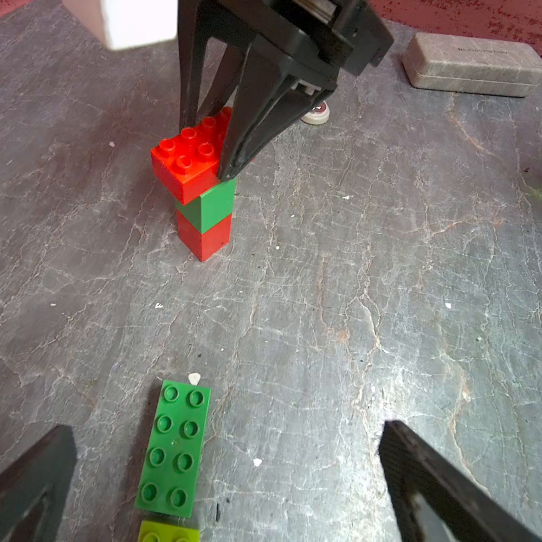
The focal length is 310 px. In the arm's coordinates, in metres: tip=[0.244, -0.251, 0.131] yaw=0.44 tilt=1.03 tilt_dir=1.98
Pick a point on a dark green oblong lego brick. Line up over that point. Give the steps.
Dark green oblong lego brick: pixel (170, 469)
Where the gripper would land: (218, 456)
Offset right in the picture ~ -0.028 m
Offset up in the picture ~ -0.007 m
Picture right, in the arm's axes = (cos(yaw), sin(yaw)) = (cos(0.44), sin(0.44)) = (0.905, 0.426)
Picture up, in the arm's axes = (-sin(yaw), cos(yaw)) = (-0.426, 0.905)
Move = offset right * picture right + offset up * picture up = -0.028 * (0.905, 0.426) + (-0.007) * (-0.426, 0.905) = (-0.022, -0.018) m
Target = tip + move = (0.244, -0.251) + (-0.022, -0.018) = (0.222, -0.269) m
Distance to move = sqrt((-0.022)**2 + (-0.018)**2) = 0.028 m
Lined up before moving (within 0.02 m)? 0.028 >= 0.02, so no
